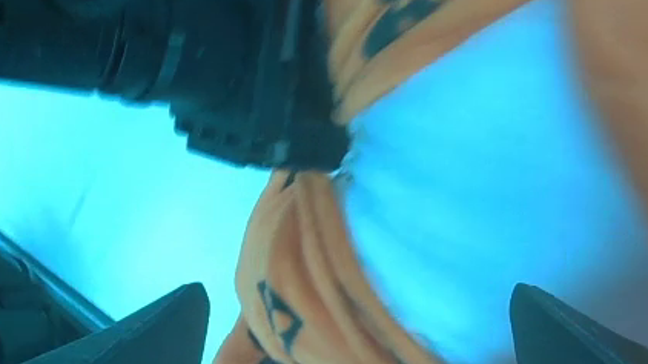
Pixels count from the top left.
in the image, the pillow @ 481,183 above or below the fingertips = above
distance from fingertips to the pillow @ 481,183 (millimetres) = 150
